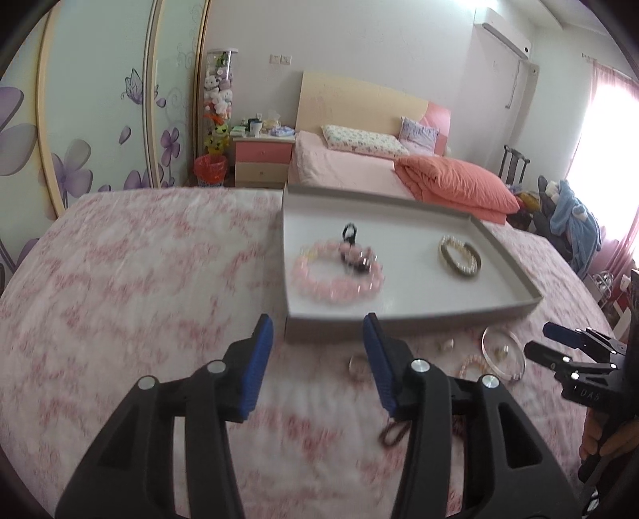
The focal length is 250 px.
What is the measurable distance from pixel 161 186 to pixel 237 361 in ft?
5.462

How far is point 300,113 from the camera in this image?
5.889 ft

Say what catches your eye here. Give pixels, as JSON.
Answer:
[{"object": "clear bangle", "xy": [503, 355]}, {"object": "pink bead bracelet", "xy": [336, 280]}, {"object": "grey bangle", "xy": [459, 258]}, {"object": "dark bead bracelet", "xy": [393, 433]}, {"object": "ring", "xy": [356, 365]}, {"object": "pinkish pearl strand", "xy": [469, 365]}]

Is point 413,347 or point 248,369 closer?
point 248,369

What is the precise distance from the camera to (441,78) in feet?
5.542

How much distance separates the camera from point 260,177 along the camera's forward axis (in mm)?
1854

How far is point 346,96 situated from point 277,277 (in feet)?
6.872

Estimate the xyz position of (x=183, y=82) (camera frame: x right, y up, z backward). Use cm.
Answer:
(-99.3, 130.8, -124.3)

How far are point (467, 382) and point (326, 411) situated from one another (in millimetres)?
106

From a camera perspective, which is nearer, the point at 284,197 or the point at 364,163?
the point at 284,197

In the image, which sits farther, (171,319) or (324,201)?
(324,201)

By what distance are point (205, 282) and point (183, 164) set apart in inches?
75.44

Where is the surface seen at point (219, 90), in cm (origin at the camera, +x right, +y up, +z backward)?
(-76.7, 131.9, -145.1)

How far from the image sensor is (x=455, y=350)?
0.634 ft

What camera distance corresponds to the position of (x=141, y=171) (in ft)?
3.430

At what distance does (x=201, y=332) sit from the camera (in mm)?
171

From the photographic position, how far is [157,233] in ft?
0.813

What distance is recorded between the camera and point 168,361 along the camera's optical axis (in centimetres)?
14.5
